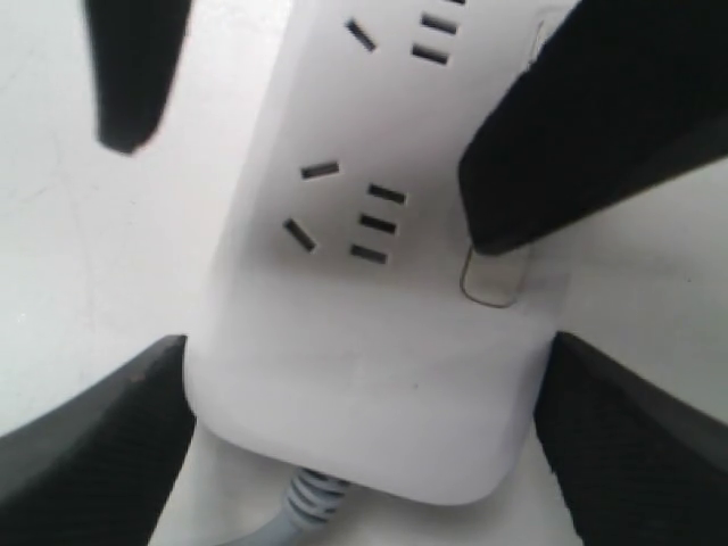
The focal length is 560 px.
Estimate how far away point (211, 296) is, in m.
0.107
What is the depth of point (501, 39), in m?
0.110
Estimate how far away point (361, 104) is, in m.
0.109
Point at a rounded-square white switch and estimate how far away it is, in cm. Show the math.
Pixel: (491, 279)
Edges: (461, 276), (526, 276)
Size in the image = 526 - 461 = 65 px
Actual size ≈ 1.3 cm
Distance from the camera = focal length · actual size / size in the image = 560 · 1.3 / 65 = 11.2 cm
